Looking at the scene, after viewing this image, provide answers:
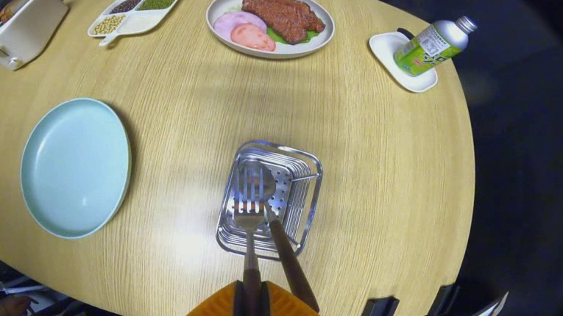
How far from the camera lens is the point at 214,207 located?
0.267 m

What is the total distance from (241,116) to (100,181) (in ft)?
0.672

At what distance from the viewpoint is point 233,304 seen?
0.312 feet

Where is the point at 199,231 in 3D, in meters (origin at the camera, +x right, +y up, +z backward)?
(-0.095, -0.097, -0.259)

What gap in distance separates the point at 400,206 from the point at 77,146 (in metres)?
0.461

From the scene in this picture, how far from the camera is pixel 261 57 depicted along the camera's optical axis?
12.46 inches

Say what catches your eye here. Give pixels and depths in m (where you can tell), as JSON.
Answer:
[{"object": "pale blue plate", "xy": [76, 166], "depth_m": 0.236}, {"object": "wooden table", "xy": [386, 156], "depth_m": 0.321}, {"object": "wire cutlery holder", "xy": [307, 169]}, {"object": "spoon", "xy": [269, 206]}]

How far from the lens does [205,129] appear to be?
28.4cm

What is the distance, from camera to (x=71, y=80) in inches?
10.16

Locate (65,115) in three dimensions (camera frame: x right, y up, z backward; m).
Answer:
(-0.295, 0.083, -0.231)

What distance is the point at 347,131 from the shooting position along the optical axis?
316 millimetres

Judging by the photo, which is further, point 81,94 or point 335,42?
point 335,42

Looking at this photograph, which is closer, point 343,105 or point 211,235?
point 211,235

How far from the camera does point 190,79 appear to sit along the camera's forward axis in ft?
0.962

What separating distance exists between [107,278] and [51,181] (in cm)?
17.7

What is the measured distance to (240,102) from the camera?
0.298 metres

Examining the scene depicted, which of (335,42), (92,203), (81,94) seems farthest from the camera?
(335,42)

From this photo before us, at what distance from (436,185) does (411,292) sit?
200 mm
